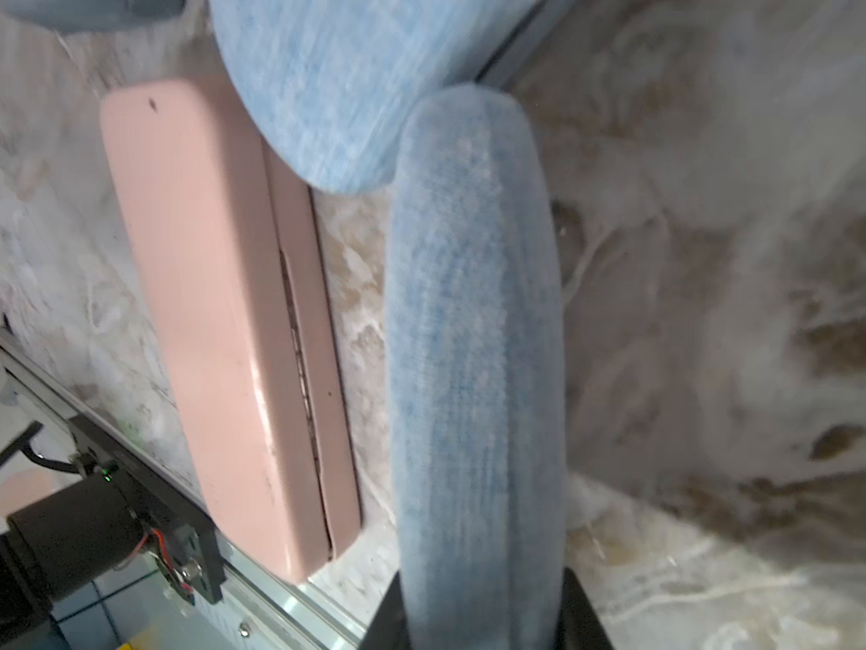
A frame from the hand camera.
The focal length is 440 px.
What is the longest measurement of the pink case? Use millimetres.
Answer: 149 mm
From this vantage point, how far off is the pink case? Use millimetres.
Answer: 115 mm
